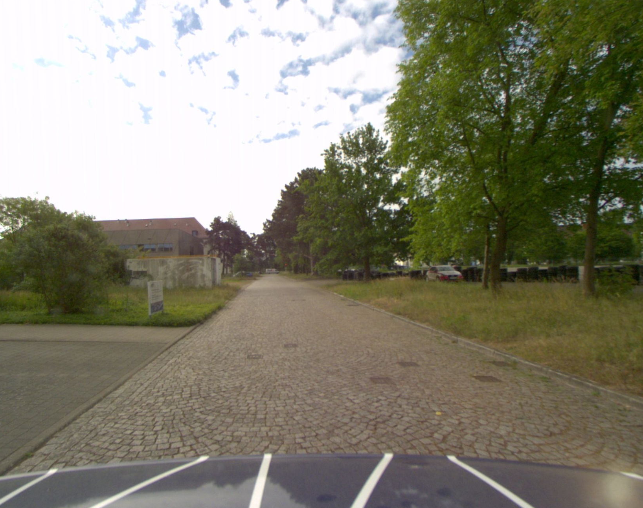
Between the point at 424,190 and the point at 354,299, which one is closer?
the point at 424,190

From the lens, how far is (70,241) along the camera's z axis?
9908 millimetres

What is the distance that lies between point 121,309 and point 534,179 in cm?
1372

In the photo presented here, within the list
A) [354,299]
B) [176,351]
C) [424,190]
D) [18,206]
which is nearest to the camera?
[176,351]

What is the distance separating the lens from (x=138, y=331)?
9.24 m

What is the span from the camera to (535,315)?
9724 millimetres

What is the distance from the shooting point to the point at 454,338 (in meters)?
8.30

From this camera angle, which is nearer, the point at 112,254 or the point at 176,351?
the point at 176,351

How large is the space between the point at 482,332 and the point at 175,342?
274 inches

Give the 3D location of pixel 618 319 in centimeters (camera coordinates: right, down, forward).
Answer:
(603, 139, 841)

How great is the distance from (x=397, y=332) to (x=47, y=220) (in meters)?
23.6

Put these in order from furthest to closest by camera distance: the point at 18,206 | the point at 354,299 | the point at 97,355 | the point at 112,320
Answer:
1. the point at 18,206
2. the point at 354,299
3. the point at 112,320
4. the point at 97,355

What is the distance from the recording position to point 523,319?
926 cm

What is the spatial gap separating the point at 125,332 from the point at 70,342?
1.56 metres

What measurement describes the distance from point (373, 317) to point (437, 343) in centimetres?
438

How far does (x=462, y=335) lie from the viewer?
8197 mm

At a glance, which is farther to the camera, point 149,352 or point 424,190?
point 424,190

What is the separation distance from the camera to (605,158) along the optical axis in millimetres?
9275

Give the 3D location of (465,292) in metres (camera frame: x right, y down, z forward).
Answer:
(5.93, 1.71, 16.25)

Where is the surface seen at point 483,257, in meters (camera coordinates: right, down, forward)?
(7.74, 0.22, 19.12)

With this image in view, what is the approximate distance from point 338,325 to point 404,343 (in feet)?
9.70

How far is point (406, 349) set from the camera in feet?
25.5

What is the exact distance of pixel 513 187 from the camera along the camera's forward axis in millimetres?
9789
